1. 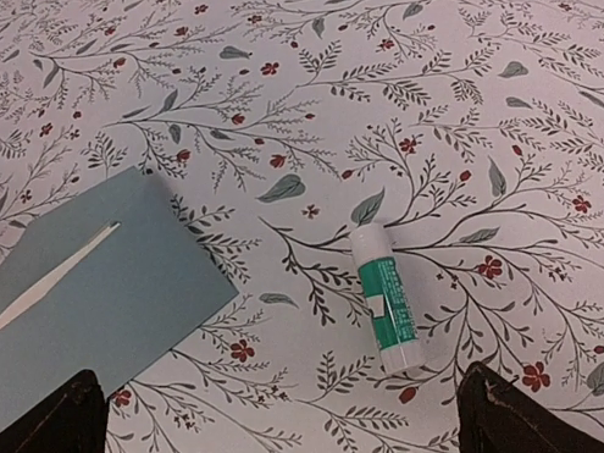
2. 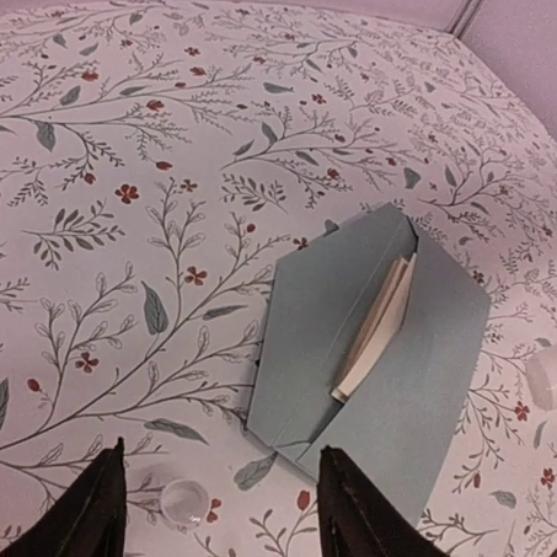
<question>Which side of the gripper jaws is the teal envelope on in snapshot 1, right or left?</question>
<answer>left</answer>
